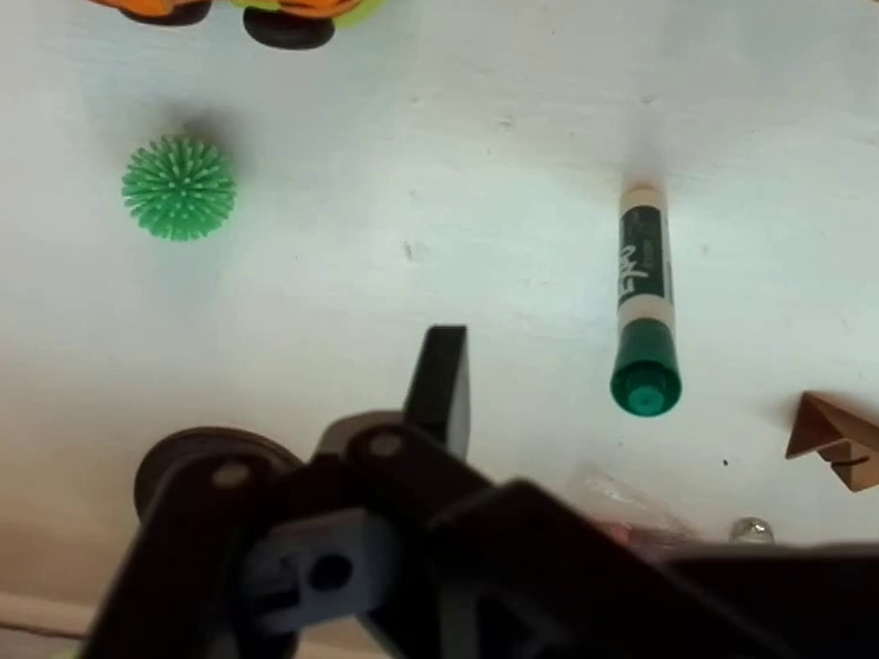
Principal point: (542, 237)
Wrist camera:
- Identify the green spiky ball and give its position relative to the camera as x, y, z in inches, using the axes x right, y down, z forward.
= [-4.9, -0.7, 11.8]
